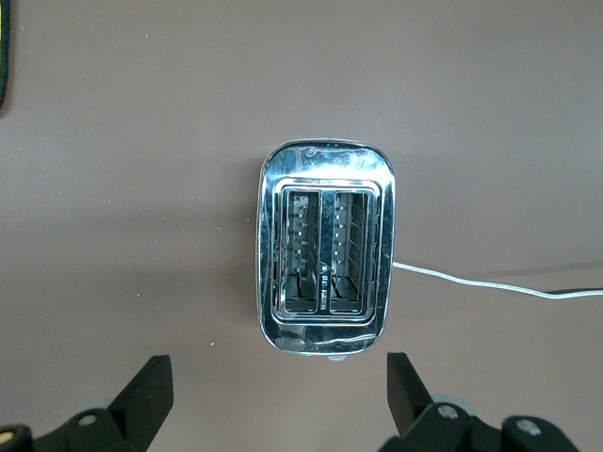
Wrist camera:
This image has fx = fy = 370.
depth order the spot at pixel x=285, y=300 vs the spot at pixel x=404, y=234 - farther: The spot at pixel x=404, y=234
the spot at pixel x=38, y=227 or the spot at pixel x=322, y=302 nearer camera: The spot at pixel x=322, y=302
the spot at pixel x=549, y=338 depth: 24.7 inches
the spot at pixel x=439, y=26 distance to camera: 21.7 inches
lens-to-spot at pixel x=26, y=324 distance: 23.0 inches
